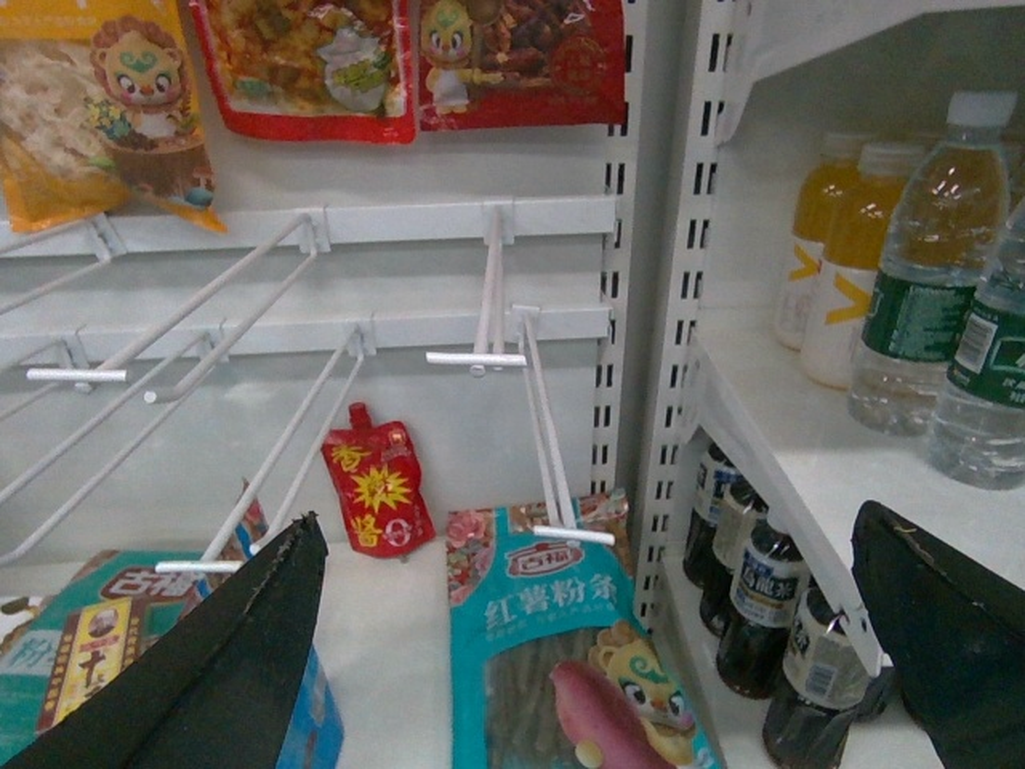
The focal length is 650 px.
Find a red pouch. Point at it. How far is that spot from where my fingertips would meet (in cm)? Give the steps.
Where the fingertips would meet: pixel (587, 545), depth ~ 10.0 cm
Red pouch: pixel (372, 460), depth ~ 65.7 cm
Ahead = object depth - fingertip depth = 65.7 - 10.0 = 55.7 cm
Right of the fingertips ~ -16.9 cm
Down from the fingertips ~ 4.0 cm
Total distance = sqrt(ahead**2 + right**2 + down**2) = sqrt(55.7**2 + (-16.9)**2 + 4.0**2) = 58.3 cm
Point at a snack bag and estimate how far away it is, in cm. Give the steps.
Location: (305, 71)
Edge pixels: (209, 72), (410, 72)
Size in pixels = 410 - 209 = 201 px
Actual size ~ 14.1 cm
Distance from the camera = focal length * actual size / size in pixels = 650 * 14.1 / 201 = 45.6 cm
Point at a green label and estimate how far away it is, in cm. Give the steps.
Location: (916, 319)
Edge pixels: (910, 361), (922, 283)
Size in pixels = sqrt((922 - 910)**2 + (361 - 283)**2) = 79 px
Actual size ~ 5.2 cm
Distance from the camera = focal length * actual size / size in pixels = 650 * 5.2 / 79 = 42.8 cm
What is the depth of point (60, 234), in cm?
50.3
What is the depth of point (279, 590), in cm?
8.2
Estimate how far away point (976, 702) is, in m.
0.079
